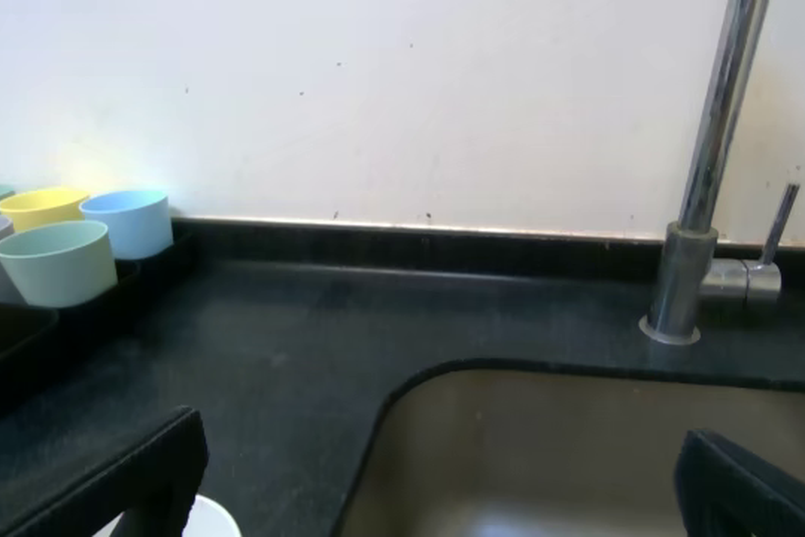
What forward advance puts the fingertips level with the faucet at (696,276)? Around 26.6 cm to go.
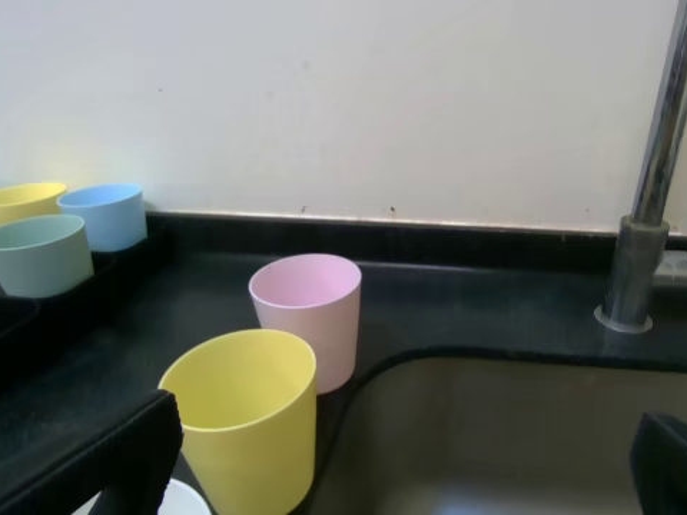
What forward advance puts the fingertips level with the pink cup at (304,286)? Around 23.2 cm to go.
